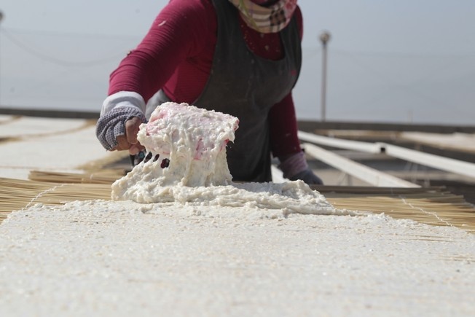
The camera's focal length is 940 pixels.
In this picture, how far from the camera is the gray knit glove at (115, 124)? The camera depth at the gray knit glove at (115, 124) is 6.8ft.
